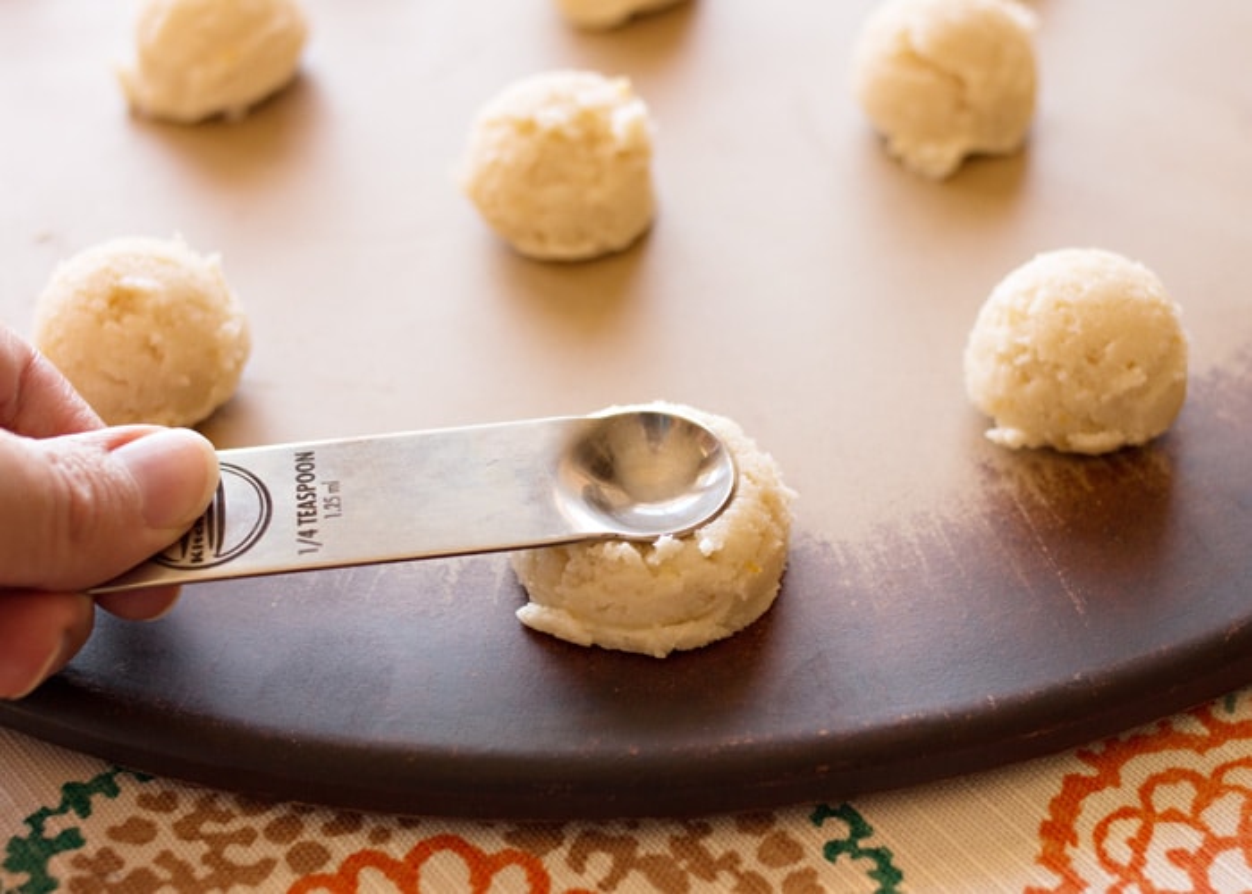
The cookie dough ball at pixel (x=671, y=567) less wide than 80 millimeters? (Y/N) Y
I want to know how far the metal measuring spoon is from the camera. [mm] A rough figure will do. Just the number. 245
How far is the cookie dough ball at pixel (x=671, y=567) to the metal measuring spoon at pixel (x=451, y=496) (mm)? A rough figure will do. Just the number. 27
